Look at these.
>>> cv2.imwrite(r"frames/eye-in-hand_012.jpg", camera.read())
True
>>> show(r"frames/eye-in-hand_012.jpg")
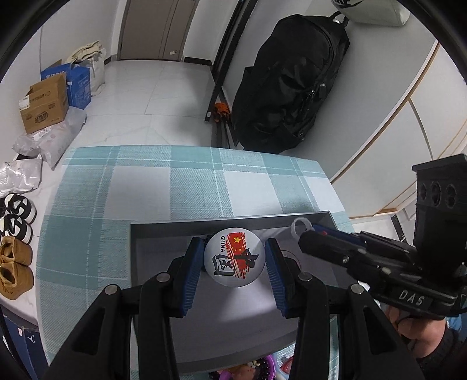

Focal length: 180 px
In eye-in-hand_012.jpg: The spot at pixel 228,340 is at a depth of 123 mm.
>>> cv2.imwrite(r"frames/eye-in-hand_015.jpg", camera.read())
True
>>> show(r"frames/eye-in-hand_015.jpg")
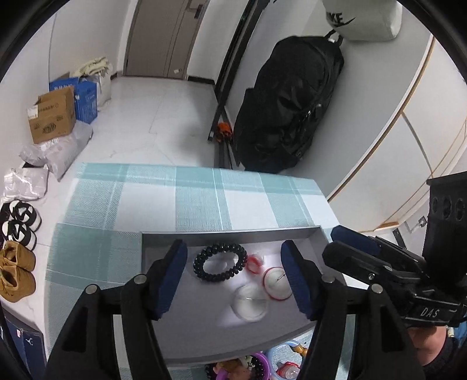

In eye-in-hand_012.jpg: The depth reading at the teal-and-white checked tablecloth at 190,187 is 208 mm.
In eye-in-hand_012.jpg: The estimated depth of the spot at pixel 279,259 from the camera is 92 mm.
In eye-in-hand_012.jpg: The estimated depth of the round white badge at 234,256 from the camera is 115 mm.
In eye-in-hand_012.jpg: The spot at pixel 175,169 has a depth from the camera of 215 mm.
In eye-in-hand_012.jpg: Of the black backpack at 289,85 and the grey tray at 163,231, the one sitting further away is the black backpack.
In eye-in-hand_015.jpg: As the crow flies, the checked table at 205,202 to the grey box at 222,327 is 157 mm.
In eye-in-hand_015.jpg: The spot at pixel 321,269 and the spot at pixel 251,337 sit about 105 mm from each other.
